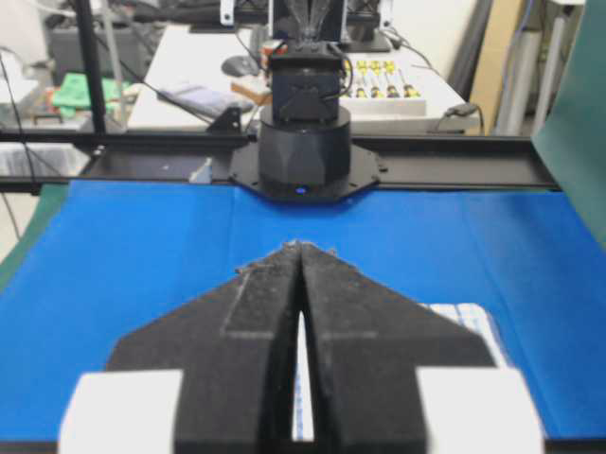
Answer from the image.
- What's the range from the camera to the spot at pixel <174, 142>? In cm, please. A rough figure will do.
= 95
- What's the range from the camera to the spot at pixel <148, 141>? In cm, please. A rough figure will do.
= 96
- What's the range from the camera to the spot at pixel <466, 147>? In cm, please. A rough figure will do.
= 95
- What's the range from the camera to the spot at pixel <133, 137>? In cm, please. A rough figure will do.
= 96
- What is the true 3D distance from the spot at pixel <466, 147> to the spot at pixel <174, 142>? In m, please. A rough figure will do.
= 0.45
